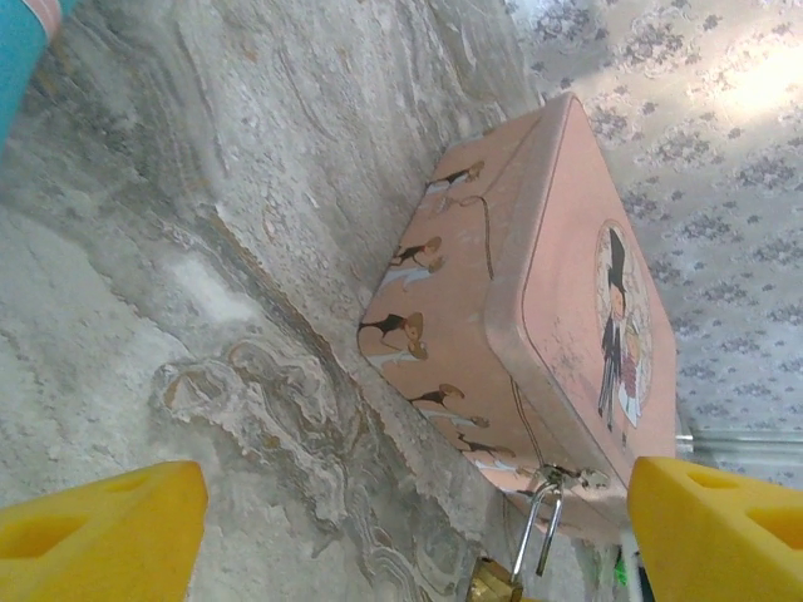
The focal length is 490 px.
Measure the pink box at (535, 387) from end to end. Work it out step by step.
Physical span ≈ 26.8 cm
Endpoints: (443, 157), (597, 540)
Span in the image = √((597 - 443)² + (540 - 157)²) = 413 px
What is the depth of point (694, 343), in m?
0.727
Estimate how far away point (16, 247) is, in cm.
13.6
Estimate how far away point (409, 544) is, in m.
0.246
